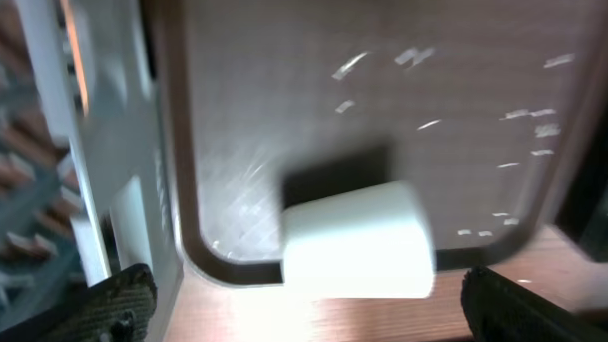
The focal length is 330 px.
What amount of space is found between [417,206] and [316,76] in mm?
132

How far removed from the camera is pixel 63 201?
208mm

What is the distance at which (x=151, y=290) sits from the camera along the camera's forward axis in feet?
0.313

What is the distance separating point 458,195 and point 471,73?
0.096 meters

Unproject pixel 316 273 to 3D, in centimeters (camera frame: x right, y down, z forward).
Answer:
(0.7, 5.9, 18.7)

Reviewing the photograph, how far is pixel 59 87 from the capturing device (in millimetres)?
96

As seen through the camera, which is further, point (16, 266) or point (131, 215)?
point (16, 266)

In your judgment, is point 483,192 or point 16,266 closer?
point 16,266

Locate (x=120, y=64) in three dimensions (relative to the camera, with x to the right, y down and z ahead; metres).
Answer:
(-0.078, -0.045, 0.137)

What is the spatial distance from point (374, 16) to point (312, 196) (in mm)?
125

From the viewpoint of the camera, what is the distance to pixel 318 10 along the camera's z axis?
0.187m

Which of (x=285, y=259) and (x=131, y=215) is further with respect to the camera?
(x=285, y=259)

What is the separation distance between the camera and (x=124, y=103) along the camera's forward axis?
14.0 centimetres

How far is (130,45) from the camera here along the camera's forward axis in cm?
14.7

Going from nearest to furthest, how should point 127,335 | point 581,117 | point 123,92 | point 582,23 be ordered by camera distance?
point 127,335
point 123,92
point 582,23
point 581,117

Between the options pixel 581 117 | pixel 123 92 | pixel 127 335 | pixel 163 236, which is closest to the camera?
pixel 127 335

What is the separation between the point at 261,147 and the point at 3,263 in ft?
0.581

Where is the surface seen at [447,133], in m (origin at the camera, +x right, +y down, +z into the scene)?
(0.105, -0.027, 0.235)

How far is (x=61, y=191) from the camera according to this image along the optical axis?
0.673 ft

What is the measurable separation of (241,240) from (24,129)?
148mm

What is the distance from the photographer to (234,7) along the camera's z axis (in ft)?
0.585

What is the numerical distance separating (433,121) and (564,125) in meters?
0.113

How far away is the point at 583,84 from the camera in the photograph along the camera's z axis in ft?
0.779
